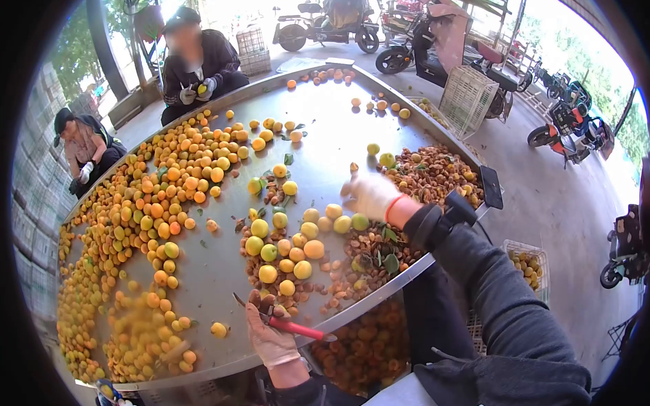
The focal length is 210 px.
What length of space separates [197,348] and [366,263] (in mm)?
502

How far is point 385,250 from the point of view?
488 millimetres

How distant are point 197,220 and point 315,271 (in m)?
0.403

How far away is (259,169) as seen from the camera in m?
0.676

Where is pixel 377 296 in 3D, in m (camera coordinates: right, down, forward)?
(0.107, 0.192, 0.396)

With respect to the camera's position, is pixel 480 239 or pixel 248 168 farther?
pixel 248 168

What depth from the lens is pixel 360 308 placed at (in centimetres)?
38.9

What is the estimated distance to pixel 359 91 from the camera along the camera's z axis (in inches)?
36.80

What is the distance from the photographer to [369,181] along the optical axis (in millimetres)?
412

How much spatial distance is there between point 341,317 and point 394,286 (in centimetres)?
12.9

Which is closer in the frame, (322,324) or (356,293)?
(322,324)

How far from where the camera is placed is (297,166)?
2.241ft

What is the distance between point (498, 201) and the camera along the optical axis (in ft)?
1.739

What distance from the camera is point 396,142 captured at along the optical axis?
0.721 m

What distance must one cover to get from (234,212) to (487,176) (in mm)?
825

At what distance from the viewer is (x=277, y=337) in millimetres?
286

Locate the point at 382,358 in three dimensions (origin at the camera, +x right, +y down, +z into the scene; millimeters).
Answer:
(164, 465, 489)

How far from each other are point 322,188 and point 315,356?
0.511 metres

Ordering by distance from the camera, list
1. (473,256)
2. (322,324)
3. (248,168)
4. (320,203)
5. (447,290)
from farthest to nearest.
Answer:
(248,168), (320,203), (447,290), (322,324), (473,256)

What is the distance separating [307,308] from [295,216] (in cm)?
25.7

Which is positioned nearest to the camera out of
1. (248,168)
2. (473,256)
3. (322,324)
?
(473,256)

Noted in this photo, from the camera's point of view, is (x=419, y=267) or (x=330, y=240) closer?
(x=419, y=267)

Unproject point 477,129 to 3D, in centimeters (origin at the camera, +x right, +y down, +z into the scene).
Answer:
(140.6, -69.3, 151.1)
